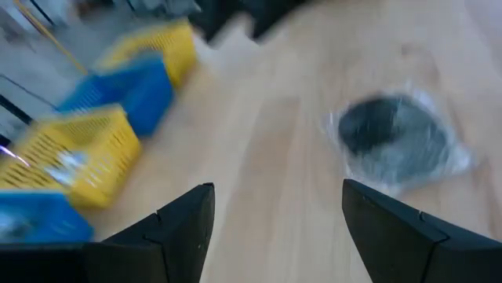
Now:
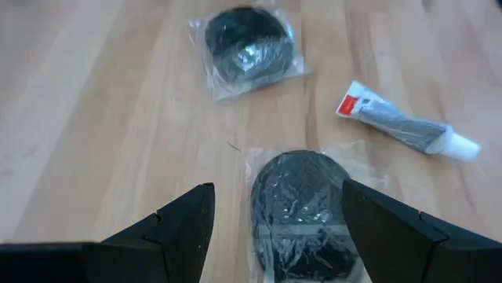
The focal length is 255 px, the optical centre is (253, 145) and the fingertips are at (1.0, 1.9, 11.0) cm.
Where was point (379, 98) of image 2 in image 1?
out of view
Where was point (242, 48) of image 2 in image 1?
[383, 142]
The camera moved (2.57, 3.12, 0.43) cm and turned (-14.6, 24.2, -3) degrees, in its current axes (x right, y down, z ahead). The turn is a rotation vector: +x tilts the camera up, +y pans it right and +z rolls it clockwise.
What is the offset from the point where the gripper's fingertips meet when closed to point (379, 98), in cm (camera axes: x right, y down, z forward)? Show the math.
Match in image 1: out of view, so can't triangulate
Depth by eye ≈ 20.0 cm
Right of the camera = (x − centre x) × depth / focal length = (379 − 253) × 20.0 / 255 = 9.9 cm
Down from the camera = (y − centre y) × depth / focal length = (98 − 145) × 20.0 / 255 = -3.7 cm
From the fingertips = (right, down, depth) − fingertips = (9.9, -3.7, 20.0) − (1.0, 1.9, 11.0) = (8.9, -5.6, 9.0) cm
Is that point where the fingertips would close? no
